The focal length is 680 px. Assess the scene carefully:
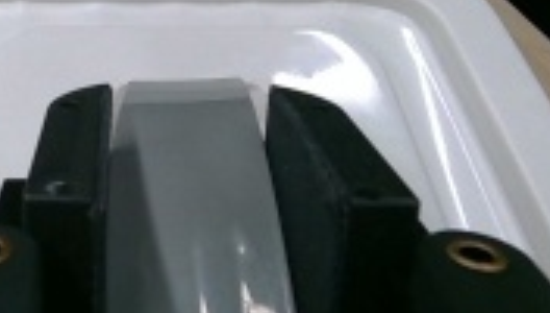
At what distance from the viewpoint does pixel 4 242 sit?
6.8 centimetres

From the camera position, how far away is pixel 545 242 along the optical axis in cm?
13.7

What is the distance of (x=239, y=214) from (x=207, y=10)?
105mm

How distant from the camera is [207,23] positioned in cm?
17.9

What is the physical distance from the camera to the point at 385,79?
0.18 metres

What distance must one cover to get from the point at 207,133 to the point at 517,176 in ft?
0.25

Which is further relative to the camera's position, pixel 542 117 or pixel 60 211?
pixel 542 117

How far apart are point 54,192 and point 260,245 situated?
1.05 inches

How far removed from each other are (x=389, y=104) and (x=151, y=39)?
6.1cm

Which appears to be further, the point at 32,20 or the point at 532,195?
the point at 32,20

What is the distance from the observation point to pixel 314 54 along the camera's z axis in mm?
181

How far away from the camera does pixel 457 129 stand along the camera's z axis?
0.570ft

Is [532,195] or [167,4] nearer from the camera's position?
[532,195]

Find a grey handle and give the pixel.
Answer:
(195,186)

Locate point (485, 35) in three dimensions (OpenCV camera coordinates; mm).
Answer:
(52, -31, 187)

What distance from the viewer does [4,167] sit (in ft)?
0.44

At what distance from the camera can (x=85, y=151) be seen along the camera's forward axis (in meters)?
0.08

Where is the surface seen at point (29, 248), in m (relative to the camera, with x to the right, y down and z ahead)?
(-0.025, 0.010, 0.068)
